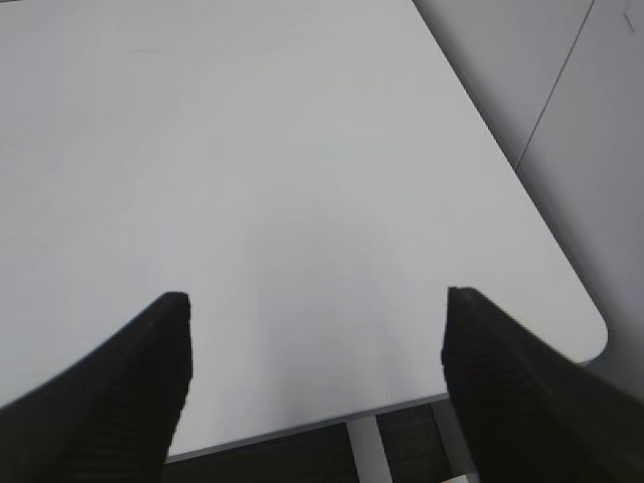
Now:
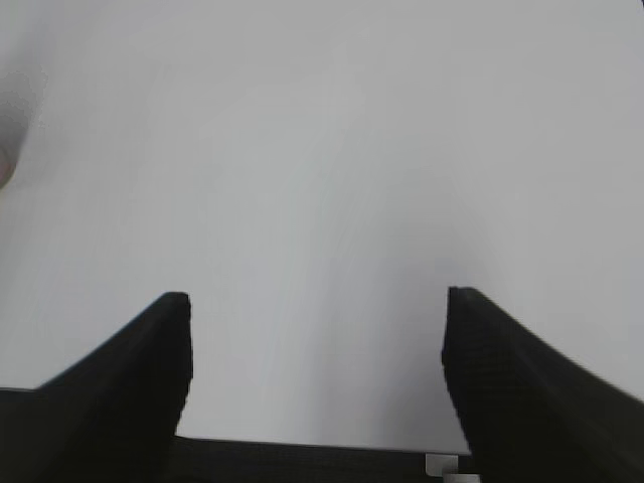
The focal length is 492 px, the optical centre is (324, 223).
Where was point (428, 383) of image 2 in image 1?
[310, 360]
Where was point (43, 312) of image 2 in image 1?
out of view
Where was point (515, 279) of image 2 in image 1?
[369, 254]
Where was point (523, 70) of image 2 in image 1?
[345, 90]
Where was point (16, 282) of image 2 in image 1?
out of view
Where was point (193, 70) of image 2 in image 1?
[35, 130]
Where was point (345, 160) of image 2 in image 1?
[202, 185]
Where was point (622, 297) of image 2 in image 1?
[456, 250]
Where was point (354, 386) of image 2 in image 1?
[242, 381]
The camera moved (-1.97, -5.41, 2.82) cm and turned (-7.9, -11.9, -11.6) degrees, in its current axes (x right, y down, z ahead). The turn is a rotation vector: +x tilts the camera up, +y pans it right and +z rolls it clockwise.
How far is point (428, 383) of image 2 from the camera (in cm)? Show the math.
Same point in image 1: (310, 360)
Lens distortion: small
With the camera's turn undone = (310, 360) rotated by (7.9, 11.9, 11.6) degrees = (391, 295)
Parallax in y = 295 − 383 = -88 px
Pixels from centre = 295 − 223 = 72 px
Depth = (focal length × move down − pixels from centre × move ahead) / parallax = (492 × (-5.41) − 72 × 2.82) / (-88) = (-2661.72 − 203.04) / (-88) = -2864.76 / (-88) = 32.6 cm
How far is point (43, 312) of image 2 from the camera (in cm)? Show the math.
Same point in image 1: out of view, so can't triangulate
Depth by eye ≈ 35.6 cm
